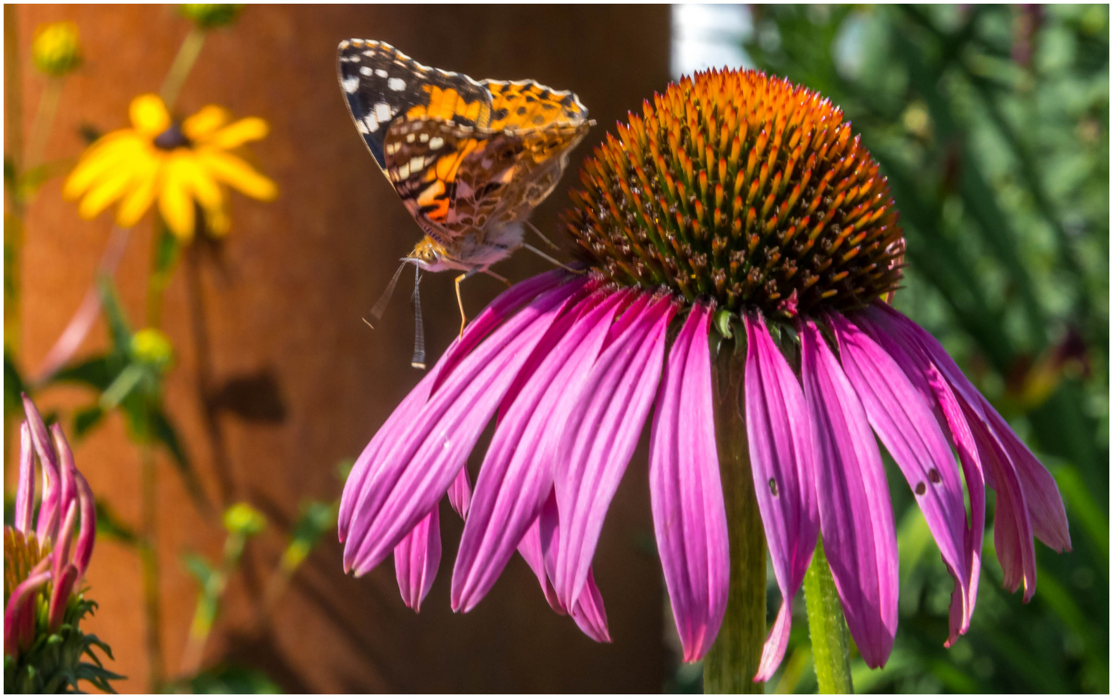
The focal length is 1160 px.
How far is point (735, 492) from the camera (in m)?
0.134
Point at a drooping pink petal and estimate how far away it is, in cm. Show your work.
Location: (782, 477)
Opposite edges: (758, 317), (775, 670)
Span in the image = sqrt((775 - 758)^2 + (670 - 317)^2) = 353 px
Real span: about 3.9 cm
Depth = focal length * real span / span in the image = 1160 * 3.9 / 353 = 12.8 cm
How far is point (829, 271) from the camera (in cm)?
15.0
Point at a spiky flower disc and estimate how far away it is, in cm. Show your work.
Location: (742, 200)
Opposite edges: (581, 174), (898, 227)
Span in the image = sqrt((898 - 581)^2 + (227 - 174)^2) = 321 px
Real span: about 4.2 cm
Depth = focal length * real span / span in the image = 1160 * 4.2 / 321 = 15.2 cm
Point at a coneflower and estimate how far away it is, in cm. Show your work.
Location: (723, 382)
Opposite edges: (362, 455), (946, 355)
Span in the image = sqrt((946 - 362)^2 + (455 - 355)^2) = 592 px
Real span: about 7.2 cm
Depth = focal length * real span / span in the image = 1160 * 7.2 / 592 = 14.1 cm
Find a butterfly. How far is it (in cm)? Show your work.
Location: (460, 150)
Opposite edges: (339, 43), (544, 254)
Span in the image = sqrt((544 - 339)^2 + (254 - 43)^2) = 294 px
Real span: about 4.1 cm
Depth = focal length * real span / span in the image = 1160 * 4.1 / 294 = 16.2 cm
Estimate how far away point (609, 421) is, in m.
0.134
